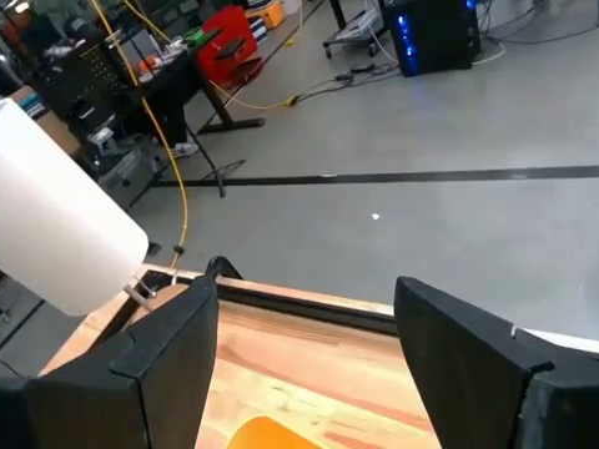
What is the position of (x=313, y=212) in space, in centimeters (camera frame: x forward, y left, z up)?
(213.2, -7.1, 6.3)

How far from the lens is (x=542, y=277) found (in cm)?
141.3

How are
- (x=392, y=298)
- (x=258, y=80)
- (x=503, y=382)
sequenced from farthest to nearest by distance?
(x=258, y=80) > (x=392, y=298) > (x=503, y=382)

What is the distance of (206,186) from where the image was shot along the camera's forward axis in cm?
281.8

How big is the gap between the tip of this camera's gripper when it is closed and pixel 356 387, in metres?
0.423

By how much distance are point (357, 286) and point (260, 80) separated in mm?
2804

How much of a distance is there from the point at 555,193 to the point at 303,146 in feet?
4.831

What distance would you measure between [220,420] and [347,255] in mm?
1347

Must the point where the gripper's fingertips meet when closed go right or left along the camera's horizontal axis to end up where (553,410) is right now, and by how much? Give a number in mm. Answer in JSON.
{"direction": "right", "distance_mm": 30}

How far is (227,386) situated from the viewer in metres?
0.558

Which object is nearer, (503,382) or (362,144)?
(503,382)

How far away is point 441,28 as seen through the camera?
98.16 inches

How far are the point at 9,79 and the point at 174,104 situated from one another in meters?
1.225

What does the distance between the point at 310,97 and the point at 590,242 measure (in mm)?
2226

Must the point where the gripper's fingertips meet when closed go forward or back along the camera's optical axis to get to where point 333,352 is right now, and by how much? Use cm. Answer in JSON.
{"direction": "forward", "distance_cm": 42.4}

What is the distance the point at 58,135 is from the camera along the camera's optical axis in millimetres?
1986

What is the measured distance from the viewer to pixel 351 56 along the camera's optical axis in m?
3.417

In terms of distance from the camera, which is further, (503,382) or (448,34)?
(448,34)

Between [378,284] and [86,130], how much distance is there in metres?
1.634

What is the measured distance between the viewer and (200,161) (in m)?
3.127

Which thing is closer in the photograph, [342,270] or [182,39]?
[342,270]

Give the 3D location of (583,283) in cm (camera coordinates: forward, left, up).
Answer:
(134.8, -90.9, -19.0)

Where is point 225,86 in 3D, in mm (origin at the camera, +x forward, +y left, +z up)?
(3871, 723, 1335)

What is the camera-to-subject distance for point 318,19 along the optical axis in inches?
173.46

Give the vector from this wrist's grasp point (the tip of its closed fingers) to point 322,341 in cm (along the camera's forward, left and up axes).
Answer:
(44.2, -2.7, -13.9)

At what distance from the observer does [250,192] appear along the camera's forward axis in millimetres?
2524

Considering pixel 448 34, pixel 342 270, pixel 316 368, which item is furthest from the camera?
pixel 448 34
